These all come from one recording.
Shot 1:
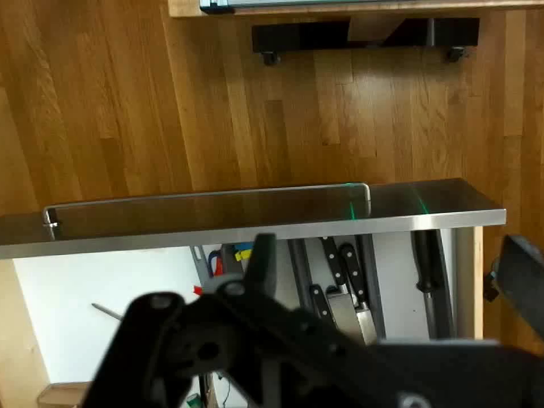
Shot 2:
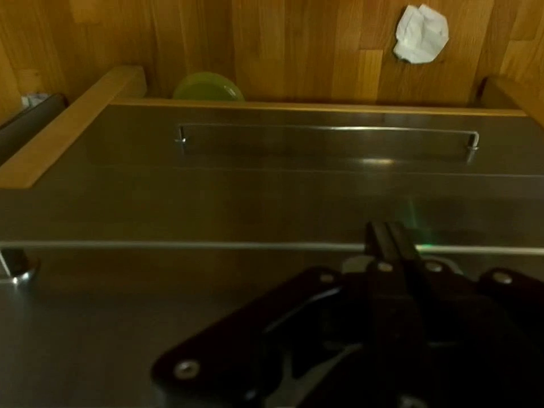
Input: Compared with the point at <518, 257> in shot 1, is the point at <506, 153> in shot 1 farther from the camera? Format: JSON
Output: {"estimate": true}
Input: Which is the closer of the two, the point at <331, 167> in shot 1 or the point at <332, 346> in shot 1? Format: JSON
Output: {"estimate": "point at <332, 346> in shot 1"}
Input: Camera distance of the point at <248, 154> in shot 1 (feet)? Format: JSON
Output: {"estimate_ft": 4.5}
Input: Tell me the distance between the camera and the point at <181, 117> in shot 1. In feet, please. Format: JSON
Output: {"estimate_ft": 4.5}
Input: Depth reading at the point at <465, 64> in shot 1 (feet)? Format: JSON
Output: {"estimate_ft": 3.9}
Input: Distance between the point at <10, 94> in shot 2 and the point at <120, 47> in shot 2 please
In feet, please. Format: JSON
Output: {"estimate_ft": 1.0}
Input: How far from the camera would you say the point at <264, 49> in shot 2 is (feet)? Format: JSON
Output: {"estimate_ft": 3.1}
